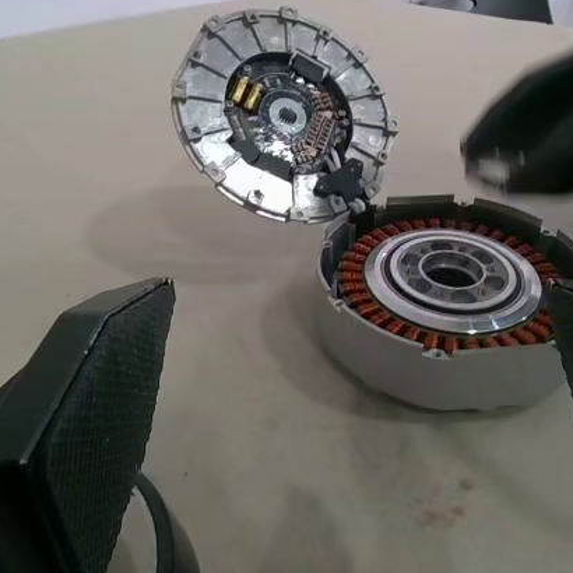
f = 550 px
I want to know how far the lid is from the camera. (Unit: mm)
218 mm
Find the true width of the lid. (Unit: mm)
87 mm
